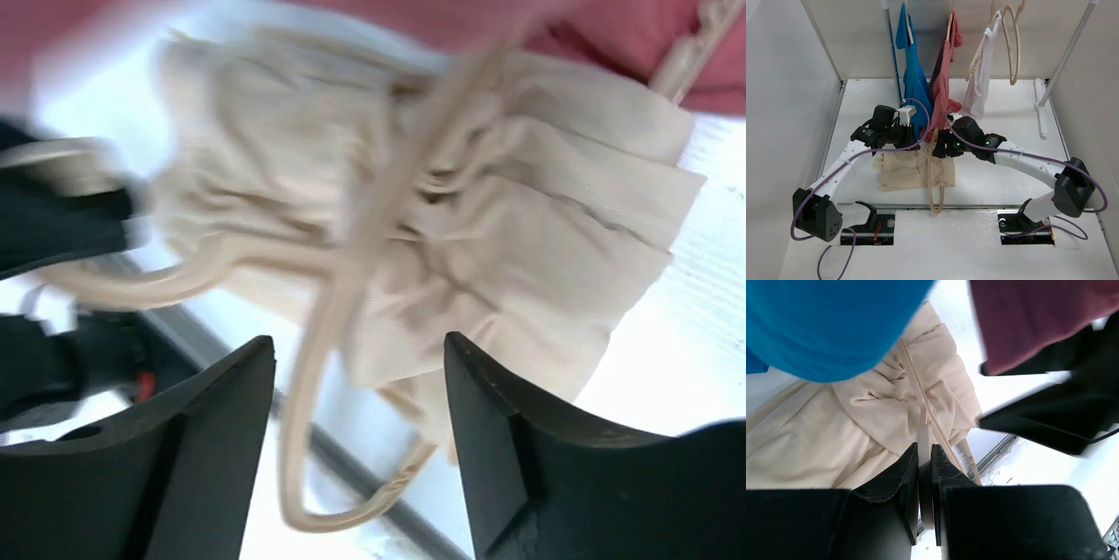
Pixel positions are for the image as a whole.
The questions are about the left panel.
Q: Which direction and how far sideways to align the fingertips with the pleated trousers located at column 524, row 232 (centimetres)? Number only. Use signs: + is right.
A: +7.8
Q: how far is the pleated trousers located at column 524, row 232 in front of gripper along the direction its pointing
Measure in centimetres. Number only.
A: 8.0
